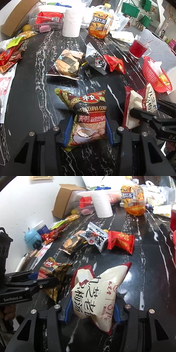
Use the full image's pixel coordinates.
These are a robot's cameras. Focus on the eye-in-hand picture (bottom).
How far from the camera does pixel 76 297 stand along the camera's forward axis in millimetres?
90

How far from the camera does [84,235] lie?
0.194m

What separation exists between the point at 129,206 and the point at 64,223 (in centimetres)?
35.0

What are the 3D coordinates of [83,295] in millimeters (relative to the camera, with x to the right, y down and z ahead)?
(-5, 34, 87)

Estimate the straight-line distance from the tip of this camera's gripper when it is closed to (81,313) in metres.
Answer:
0.047

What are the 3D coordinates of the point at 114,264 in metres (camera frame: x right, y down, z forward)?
(0.053, 0.001, 0.162)

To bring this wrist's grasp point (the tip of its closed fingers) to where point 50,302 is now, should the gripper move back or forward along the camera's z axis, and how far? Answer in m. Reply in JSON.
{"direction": "forward", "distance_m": 0.028}

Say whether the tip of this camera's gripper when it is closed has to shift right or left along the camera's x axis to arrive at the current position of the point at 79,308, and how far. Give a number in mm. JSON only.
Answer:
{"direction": "left", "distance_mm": 18}

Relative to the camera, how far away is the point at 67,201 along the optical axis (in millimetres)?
402

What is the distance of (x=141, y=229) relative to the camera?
0.204 meters

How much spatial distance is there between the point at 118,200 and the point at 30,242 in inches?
23.38

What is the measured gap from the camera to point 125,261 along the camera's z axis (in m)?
0.156

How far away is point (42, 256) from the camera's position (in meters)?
0.296

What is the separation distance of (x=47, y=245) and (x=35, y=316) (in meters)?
0.333

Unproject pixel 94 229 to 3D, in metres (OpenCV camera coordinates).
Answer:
(0.015, -0.086, 0.196)

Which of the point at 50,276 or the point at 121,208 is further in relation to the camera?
the point at 121,208

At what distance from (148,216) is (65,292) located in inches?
15.99

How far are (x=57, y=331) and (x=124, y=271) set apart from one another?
3.57 inches

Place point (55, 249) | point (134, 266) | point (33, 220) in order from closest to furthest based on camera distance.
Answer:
1. point (134, 266)
2. point (55, 249)
3. point (33, 220)

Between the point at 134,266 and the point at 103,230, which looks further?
the point at 103,230

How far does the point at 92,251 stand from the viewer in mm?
211

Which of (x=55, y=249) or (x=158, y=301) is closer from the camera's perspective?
(x=158, y=301)

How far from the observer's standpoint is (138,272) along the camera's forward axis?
0.132 meters

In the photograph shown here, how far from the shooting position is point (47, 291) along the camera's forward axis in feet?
0.465

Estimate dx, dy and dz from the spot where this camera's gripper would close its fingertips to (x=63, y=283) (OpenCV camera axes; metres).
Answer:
(-0.064, -0.001, 0.051)

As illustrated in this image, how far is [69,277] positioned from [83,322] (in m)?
0.101

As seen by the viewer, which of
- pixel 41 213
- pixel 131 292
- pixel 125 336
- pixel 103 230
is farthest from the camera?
pixel 41 213
